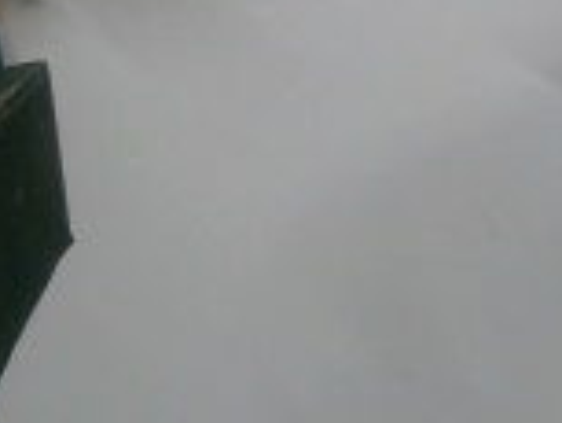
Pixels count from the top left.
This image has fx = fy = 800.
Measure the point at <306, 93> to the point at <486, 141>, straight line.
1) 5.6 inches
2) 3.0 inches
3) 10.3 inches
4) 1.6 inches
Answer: 2
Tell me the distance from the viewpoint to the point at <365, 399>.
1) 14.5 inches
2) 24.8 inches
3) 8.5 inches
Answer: 3
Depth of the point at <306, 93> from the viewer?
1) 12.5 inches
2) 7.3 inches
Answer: 1
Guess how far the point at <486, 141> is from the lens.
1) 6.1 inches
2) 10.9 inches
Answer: 2
